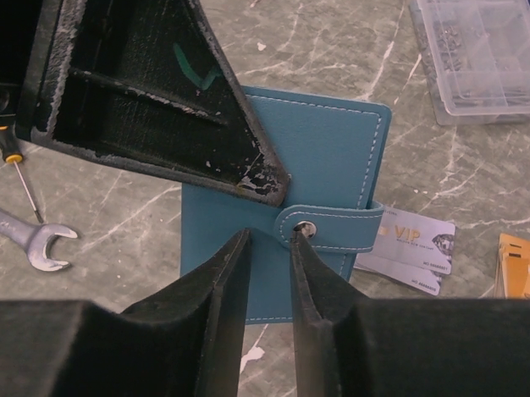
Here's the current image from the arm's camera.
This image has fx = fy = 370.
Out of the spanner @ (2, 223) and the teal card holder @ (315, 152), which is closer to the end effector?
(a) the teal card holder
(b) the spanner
a
